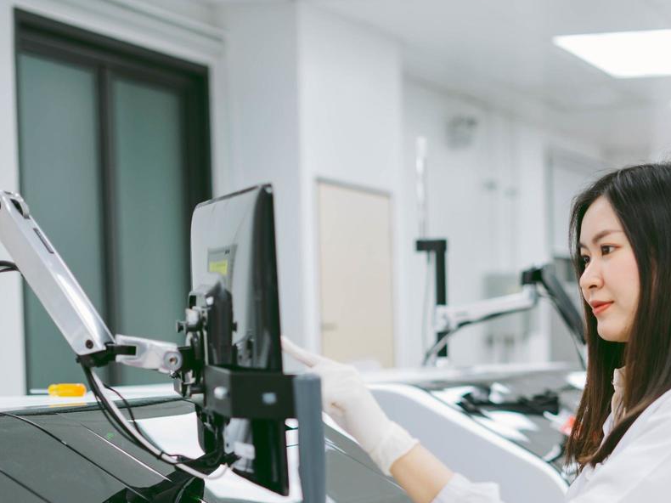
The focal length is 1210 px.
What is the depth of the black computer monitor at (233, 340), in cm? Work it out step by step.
Edge pixels: (245, 188), (272, 492)
Actual size ≈ 32.0 cm
Size in pixels = √((272 - 245)² + (492 - 188)²) = 305 px
Distance from the camera = focal length × actual size / size in pixels = 1210 × 32.0 / 305 = 127.0 cm
